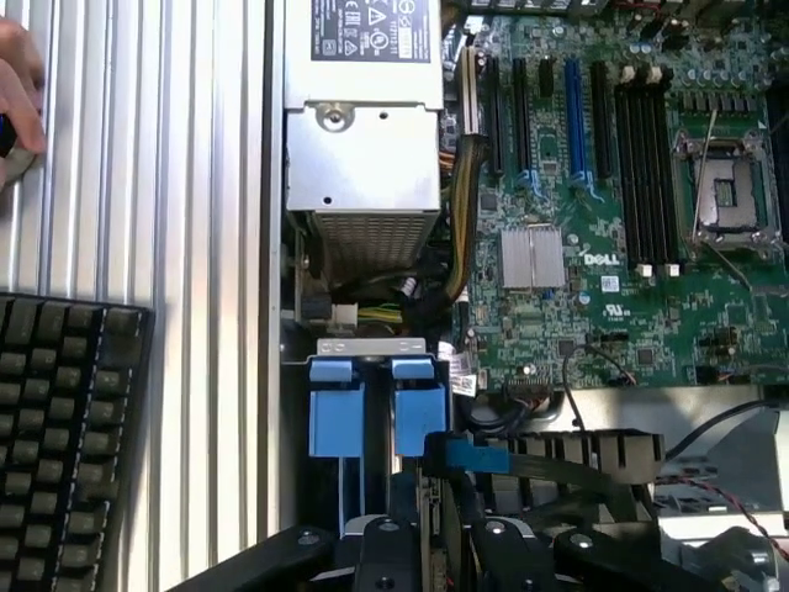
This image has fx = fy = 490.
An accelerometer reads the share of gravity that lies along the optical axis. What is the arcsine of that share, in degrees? 83
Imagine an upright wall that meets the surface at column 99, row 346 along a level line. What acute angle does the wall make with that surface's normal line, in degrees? 16
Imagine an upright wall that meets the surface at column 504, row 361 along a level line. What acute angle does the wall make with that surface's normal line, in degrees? 1
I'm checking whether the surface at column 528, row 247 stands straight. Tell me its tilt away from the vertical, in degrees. 89
